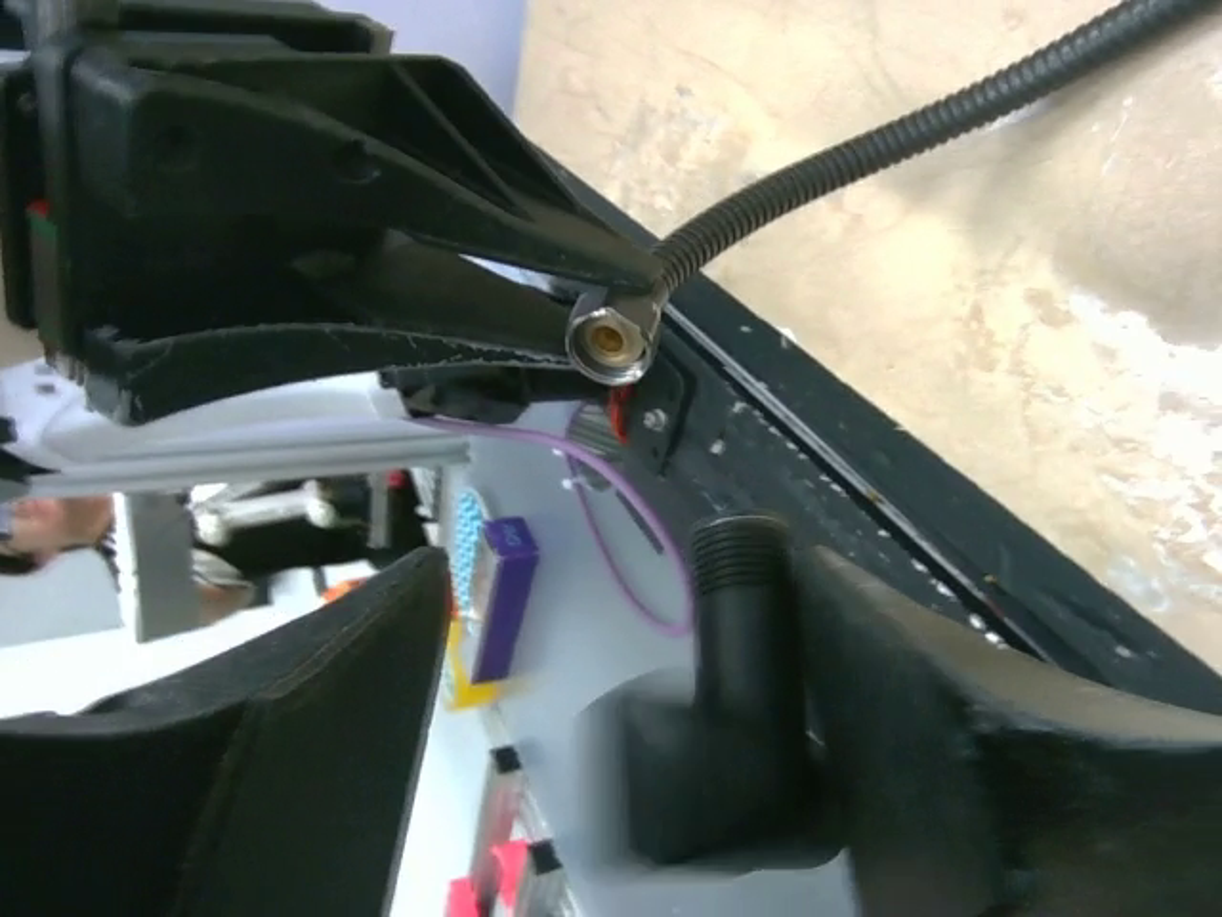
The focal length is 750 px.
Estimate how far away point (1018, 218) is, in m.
0.251
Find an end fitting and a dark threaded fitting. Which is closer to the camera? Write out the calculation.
End fitting: at (613, 325), depth ≈ 18.8 cm
Dark threaded fitting: at (739, 549), depth ≈ 13.3 cm
Comparison: 13.3 < 18.8
Closer: dark threaded fitting
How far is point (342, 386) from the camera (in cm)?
41.4
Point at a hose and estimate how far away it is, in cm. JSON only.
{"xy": [1121, 29], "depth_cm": 20.8}
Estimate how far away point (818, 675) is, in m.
0.128
